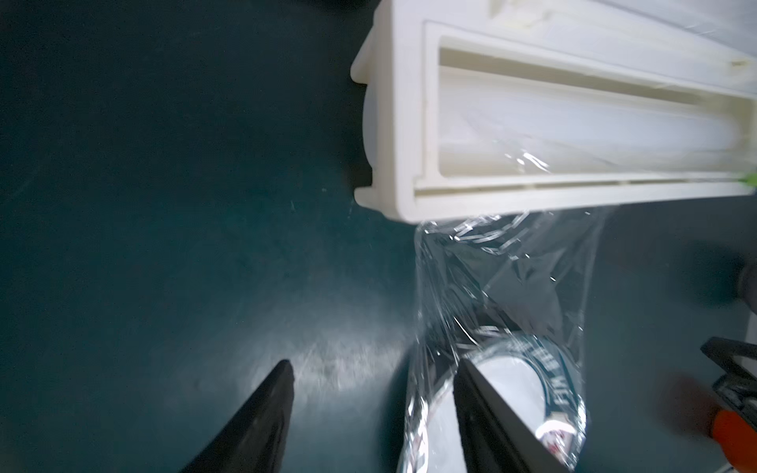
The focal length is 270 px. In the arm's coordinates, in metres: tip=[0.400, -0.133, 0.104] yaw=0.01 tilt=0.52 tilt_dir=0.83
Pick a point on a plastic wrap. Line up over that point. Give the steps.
Plastic wrap: pixel (503, 270)
Where the gripper would land: (326, 298)
Offset right in the image ≈ 0.152 m
Offset up in the image ≈ 0.006 m
Image right, in the arm's axes = (cos(yaw), sin(yaw)) = (cos(0.01), sin(0.01)) = (1.000, 0.010)
Image up, in the arm's axes = (-sin(yaw), cos(yaw)) = (-0.010, 1.000)
Move = offset right × image right + offset up × image up = 0.152 × (1.000, 0.010) + 0.006 × (-0.010, 1.000) = (0.152, 0.008) m
New position = tip + move = (0.400, -0.133) + (0.152, 0.008) = (0.552, -0.125) m
Length of the move = √(0.152² + 0.008²) = 0.152 m
Lined up to begin with (within 0.02 m)? 0.152 ≥ 0.02, so no
